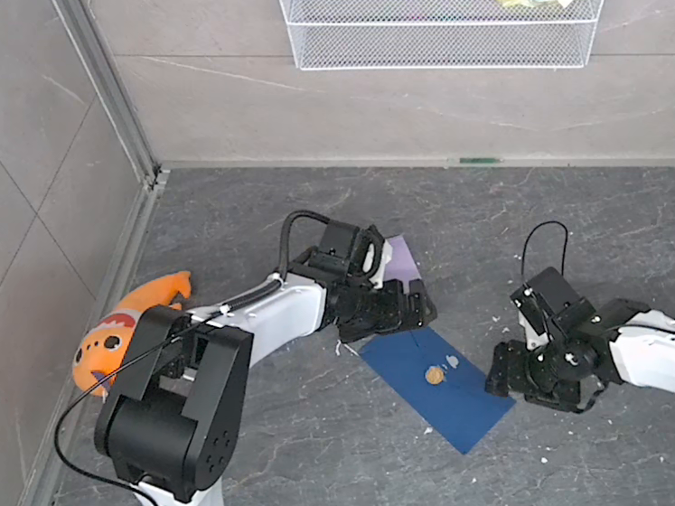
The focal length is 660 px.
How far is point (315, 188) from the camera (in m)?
1.201
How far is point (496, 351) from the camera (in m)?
0.837
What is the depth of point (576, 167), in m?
1.249
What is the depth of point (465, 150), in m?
1.262
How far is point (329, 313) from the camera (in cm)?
73.6
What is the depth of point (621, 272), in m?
1.079
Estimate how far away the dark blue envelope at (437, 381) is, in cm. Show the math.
Edge pixels: (408, 410), (466, 352)
Actual size ≈ 12.1 cm
Size in the image = √((466 - 408)² + (410 - 352)²) = 82 px
Depth = focal length · actual size / size in the image = 660 · 12.1 / 82 = 97.4 cm
